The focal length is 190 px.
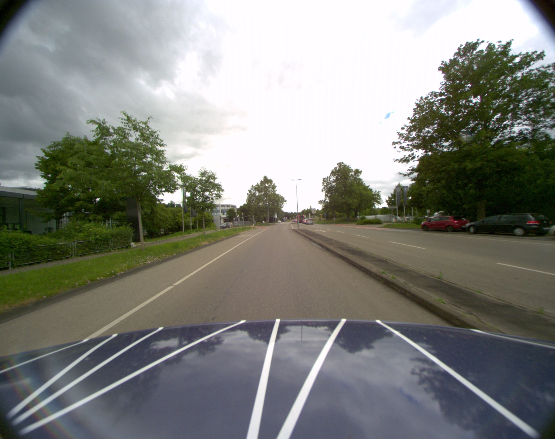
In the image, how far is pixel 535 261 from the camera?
6723mm

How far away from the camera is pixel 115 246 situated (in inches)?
554

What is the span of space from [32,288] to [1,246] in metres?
6.97

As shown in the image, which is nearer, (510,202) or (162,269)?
(162,269)

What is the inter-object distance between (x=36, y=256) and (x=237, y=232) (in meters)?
16.8

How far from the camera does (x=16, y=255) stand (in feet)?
29.0

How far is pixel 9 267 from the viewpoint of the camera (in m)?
8.58

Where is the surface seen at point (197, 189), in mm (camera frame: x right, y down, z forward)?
(-7112, -2866, 17197)

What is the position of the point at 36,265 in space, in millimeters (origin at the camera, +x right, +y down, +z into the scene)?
(-11775, 2112, 9493)

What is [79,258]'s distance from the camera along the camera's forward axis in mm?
11502

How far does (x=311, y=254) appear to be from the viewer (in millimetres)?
9605

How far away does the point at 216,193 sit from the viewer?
17.5m

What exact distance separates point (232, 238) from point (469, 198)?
22015 mm

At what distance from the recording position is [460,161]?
50.9ft

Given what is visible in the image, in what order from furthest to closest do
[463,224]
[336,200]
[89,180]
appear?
[336,200], [463,224], [89,180]

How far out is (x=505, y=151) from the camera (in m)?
12.9

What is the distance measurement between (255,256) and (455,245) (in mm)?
11089

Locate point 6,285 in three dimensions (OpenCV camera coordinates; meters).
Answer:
(-6.74, 1.58, 4.83)

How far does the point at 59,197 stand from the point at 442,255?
2848 cm

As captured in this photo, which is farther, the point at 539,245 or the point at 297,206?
the point at 297,206

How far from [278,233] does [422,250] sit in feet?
49.8

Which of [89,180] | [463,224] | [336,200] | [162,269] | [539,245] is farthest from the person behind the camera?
[336,200]

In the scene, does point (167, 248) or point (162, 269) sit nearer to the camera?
point (162, 269)
